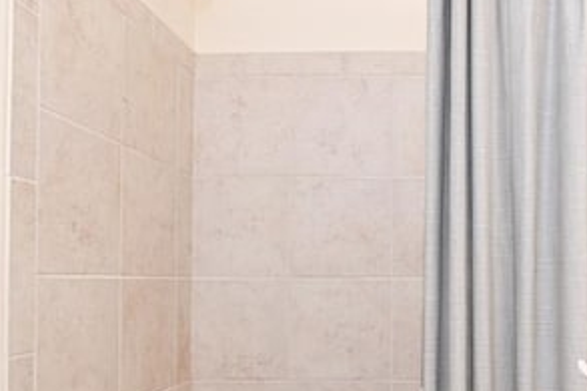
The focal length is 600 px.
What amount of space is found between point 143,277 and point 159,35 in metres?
0.60

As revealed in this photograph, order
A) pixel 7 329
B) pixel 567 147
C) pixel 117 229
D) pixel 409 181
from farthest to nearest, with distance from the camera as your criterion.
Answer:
pixel 409 181
pixel 117 229
pixel 7 329
pixel 567 147

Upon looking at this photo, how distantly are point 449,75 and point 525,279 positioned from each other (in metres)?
0.35

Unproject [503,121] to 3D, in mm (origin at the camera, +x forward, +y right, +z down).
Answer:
(927, 333, -119)

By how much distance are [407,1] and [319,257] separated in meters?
0.78

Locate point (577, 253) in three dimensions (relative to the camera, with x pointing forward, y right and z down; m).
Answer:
(0.82, 0.42, 0.08)

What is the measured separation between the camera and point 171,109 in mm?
1699

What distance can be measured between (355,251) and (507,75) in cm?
86

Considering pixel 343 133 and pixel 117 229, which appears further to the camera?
pixel 343 133

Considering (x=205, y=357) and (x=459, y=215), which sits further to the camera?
(x=205, y=357)

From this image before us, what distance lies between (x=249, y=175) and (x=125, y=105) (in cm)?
43

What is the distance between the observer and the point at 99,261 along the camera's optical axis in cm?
131

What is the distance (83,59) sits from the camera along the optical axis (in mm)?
1304

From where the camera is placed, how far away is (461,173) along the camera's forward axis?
0.90 m

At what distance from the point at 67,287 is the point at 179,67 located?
0.77m

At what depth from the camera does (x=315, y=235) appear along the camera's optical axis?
173 centimetres

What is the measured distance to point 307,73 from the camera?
5.88 feet

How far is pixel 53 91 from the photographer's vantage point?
120 centimetres

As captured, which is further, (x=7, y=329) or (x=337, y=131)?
(x=337, y=131)

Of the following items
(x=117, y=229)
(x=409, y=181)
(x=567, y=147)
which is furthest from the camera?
(x=409, y=181)

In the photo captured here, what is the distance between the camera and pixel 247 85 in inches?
72.0

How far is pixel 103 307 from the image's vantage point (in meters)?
1.31

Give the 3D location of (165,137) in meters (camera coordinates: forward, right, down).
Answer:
(1.66, -0.30, -0.14)
